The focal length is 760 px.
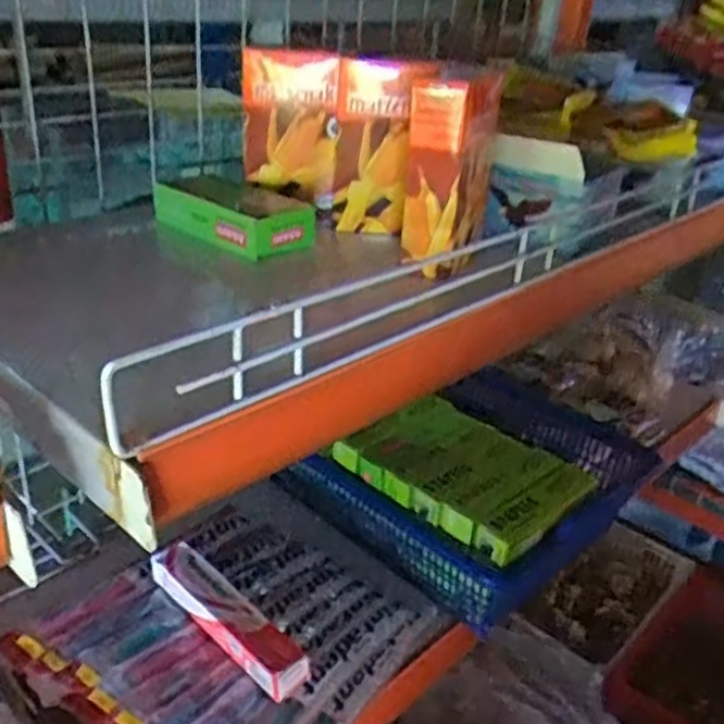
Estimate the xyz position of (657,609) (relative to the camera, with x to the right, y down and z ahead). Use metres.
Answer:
(0.608, 0.509, 1.567)

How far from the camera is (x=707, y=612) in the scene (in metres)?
1.576

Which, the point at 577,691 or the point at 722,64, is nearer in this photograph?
the point at 722,64

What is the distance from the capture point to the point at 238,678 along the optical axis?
0.558 meters

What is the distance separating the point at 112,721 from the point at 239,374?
1.040ft

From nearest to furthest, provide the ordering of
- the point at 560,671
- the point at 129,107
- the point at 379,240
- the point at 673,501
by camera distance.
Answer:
the point at 379,240 → the point at 129,107 → the point at 673,501 → the point at 560,671

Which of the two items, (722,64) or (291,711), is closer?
(291,711)

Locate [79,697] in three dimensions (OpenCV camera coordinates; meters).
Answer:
(-0.199, 0.236, 0.536)

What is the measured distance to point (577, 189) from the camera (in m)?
0.547

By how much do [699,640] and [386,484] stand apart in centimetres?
121.3

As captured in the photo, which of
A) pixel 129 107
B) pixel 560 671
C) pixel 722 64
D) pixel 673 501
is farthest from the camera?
pixel 560 671

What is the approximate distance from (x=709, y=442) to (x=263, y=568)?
75.3cm

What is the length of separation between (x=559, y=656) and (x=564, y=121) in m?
1.068

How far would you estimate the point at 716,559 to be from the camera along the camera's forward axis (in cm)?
172.7

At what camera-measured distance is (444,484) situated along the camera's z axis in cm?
63.0

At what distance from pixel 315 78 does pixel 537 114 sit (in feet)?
0.641

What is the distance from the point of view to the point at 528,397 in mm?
817

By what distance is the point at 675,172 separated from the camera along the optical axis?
0.652 metres

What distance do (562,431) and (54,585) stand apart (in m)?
0.527

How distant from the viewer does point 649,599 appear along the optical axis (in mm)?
1594

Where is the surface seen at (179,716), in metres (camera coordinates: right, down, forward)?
(-0.126, 0.246, 0.528)

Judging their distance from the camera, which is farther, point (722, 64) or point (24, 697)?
point (722, 64)

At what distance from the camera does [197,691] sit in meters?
0.547
